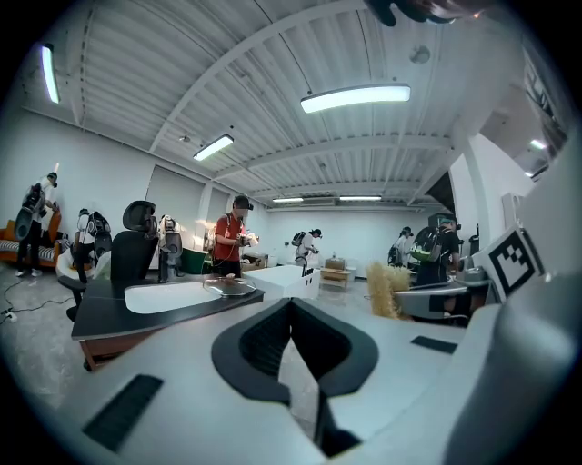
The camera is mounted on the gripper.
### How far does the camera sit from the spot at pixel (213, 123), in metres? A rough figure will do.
roughly 1.8 m

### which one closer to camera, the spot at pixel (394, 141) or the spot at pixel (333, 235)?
the spot at pixel (394, 141)

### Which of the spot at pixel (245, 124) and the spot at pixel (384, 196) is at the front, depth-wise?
the spot at pixel (245, 124)

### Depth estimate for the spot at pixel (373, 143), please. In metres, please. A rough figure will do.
roughly 1.8 m

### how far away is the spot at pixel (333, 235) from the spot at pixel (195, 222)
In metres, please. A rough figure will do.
roughly 4.6 m

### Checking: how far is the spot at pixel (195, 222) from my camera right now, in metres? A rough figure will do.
roughly 3.7 m

